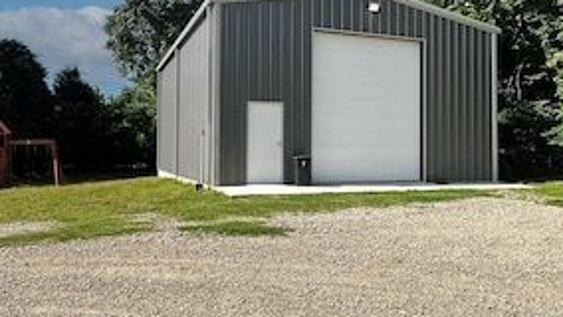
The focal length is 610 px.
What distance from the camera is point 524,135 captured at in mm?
19145

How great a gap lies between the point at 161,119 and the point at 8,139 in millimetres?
5027

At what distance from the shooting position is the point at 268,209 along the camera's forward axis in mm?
9258

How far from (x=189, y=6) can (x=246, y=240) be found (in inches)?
1017

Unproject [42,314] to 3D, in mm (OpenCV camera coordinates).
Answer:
(-1610, 1046, 4153)

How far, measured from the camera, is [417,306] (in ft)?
14.1

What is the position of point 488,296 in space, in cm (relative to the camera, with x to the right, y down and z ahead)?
(153, 101, 453)

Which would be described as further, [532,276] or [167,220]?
[167,220]

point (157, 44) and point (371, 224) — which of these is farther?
point (157, 44)

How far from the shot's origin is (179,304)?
4344 millimetres

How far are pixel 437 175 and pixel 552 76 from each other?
734cm

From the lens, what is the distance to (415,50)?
47.4 feet

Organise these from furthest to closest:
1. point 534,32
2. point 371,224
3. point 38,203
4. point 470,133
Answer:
point 534,32 > point 470,133 > point 38,203 > point 371,224

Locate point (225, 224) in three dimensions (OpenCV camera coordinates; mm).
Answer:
(-711, 832, 7738)

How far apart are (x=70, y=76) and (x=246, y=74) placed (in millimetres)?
16639

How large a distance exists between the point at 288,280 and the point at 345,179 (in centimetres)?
884

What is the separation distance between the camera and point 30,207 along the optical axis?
442 inches

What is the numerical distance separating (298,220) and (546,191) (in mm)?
7187

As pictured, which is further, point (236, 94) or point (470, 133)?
point (470, 133)

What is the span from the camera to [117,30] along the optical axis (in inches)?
1245

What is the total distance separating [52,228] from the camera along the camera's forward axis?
7878 millimetres

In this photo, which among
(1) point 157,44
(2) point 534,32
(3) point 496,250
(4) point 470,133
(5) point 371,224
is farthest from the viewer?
(1) point 157,44

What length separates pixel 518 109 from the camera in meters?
18.9
